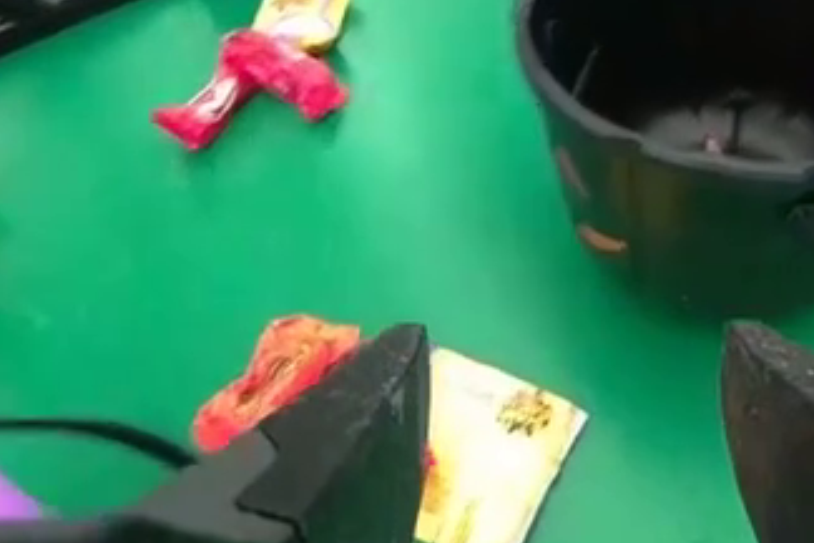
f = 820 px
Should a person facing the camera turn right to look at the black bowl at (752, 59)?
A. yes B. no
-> B
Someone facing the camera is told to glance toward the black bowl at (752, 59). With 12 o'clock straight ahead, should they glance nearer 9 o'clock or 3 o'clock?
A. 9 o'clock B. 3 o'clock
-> A
